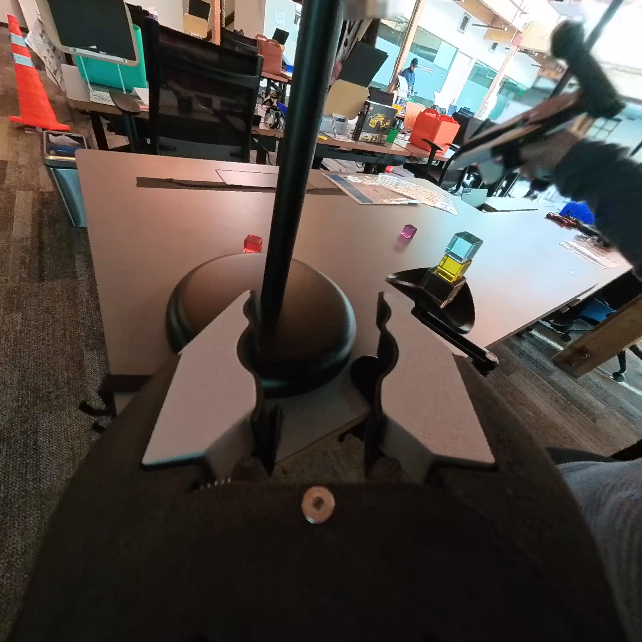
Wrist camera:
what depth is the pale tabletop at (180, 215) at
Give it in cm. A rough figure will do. ~50 centimetres
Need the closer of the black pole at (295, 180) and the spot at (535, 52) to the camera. the black pole at (295, 180)
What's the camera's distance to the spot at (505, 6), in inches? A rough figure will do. ~190 inches
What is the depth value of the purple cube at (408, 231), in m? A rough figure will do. ~0.68 metres
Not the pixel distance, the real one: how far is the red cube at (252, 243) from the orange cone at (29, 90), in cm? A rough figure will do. ~341 centimetres
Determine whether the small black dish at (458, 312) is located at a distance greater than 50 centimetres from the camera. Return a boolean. false
